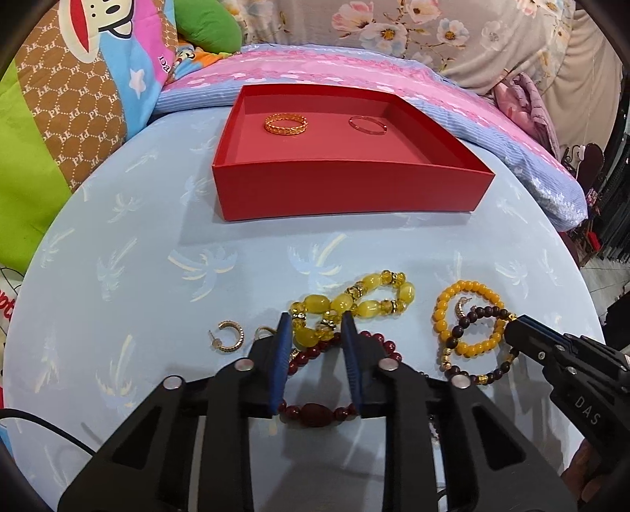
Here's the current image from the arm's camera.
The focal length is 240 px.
Given the surface at x=449, y=101 and the surface at x=352, y=454, return the one closer to the camera. Format: JSON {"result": "surface at x=352, y=454"}
How far do you reckon the surface at x=443, y=206 is from the surface at x=449, y=101? [inches] Format: JSON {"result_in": 20.4}
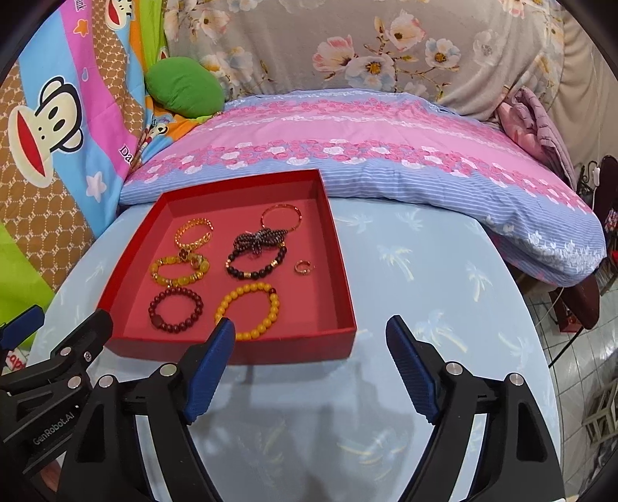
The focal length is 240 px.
Given the surface at x=388, y=317 and the surface at x=331, y=357, return the one closer to the camera. Format: JSON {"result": "surface at x=331, y=357"}
How far do you reckon the surface at x=331, y=357 is from the surface at x=428, y=277? [inches] Format: JSON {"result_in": 5.3}
